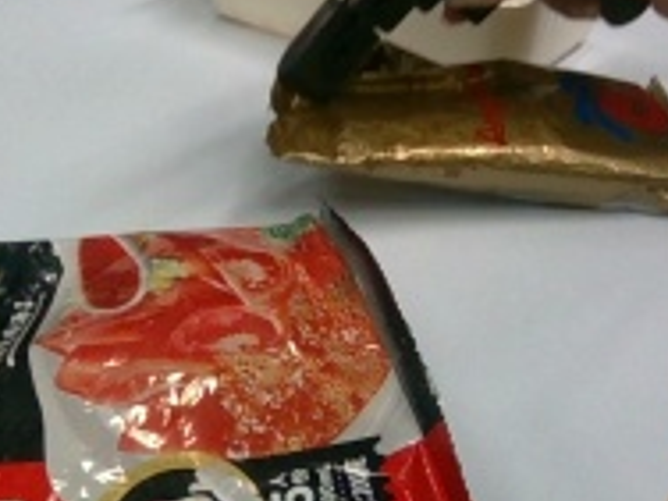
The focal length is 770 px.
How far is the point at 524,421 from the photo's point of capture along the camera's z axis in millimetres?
236

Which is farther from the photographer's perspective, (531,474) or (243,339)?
(531,474)

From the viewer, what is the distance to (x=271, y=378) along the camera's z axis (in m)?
0.192

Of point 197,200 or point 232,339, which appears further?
point 197,200

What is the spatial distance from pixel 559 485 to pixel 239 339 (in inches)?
3.80

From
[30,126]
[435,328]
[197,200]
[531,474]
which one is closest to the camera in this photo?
[531,474]

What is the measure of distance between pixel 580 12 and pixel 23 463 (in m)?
0.257

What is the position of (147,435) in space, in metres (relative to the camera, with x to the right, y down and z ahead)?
(-0.045, 0.044, 0.183)

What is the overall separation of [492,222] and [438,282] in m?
0.048

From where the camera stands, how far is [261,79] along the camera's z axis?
0.421 meters

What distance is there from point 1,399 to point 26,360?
0.51 inches

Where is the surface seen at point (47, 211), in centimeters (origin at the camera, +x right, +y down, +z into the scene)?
(-11.8, -1.6, 30.8)

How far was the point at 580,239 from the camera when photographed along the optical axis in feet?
1.025

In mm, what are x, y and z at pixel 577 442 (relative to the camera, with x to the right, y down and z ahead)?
(69, 55, 231)

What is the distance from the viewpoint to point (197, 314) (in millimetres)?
206

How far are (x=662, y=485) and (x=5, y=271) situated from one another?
20.3 cm

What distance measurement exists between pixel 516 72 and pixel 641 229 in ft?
0.279

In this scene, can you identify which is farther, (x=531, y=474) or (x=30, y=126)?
(x=30, y=126)

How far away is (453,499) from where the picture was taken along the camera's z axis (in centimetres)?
16.8

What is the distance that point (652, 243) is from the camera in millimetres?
312

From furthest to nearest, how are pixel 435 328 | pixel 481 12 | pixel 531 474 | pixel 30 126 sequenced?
pixel 30 126 > pixel 481 12 > pixel 435 328 > pixel 531 474

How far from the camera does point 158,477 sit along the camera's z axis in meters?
0.175

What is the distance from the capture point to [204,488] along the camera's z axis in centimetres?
17.4
